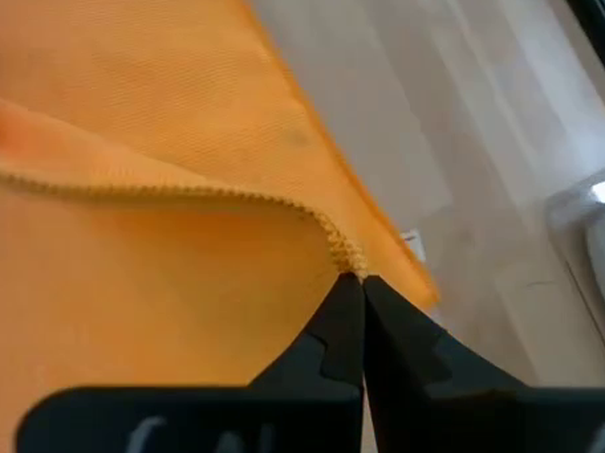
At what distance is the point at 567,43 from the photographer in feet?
1.251

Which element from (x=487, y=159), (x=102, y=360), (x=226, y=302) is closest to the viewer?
(x=102, y=360)

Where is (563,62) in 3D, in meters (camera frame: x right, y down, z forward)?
(0.232, -0.146, 0.369)

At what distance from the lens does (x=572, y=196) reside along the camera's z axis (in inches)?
12.47

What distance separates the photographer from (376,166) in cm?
26.1

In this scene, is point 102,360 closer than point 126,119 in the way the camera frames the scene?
Yes

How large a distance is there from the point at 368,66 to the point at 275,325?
0.183 meters

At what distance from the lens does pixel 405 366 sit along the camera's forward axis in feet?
0.223

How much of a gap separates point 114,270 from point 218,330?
5.1cm

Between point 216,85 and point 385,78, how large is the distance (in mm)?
118

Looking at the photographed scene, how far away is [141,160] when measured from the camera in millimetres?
203

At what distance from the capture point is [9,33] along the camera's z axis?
0.203 meters

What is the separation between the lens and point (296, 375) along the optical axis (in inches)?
2.37

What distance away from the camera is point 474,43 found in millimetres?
333

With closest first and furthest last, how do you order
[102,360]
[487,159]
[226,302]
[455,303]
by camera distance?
[102,360] < [226,302] < [455,303] < [487,159]

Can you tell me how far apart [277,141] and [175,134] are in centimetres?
5.3

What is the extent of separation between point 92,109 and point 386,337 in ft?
0.609

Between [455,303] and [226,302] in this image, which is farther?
[455,303]

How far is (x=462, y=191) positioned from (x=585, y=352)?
0.134 metres

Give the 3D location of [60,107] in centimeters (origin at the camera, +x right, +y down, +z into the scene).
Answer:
(-11.0, -5.4, 20.0)

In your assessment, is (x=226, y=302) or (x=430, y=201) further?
(x=430, y=201)

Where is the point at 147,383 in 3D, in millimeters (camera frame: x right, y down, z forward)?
(-62, 64, 178)

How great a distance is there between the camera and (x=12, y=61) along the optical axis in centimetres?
19.9
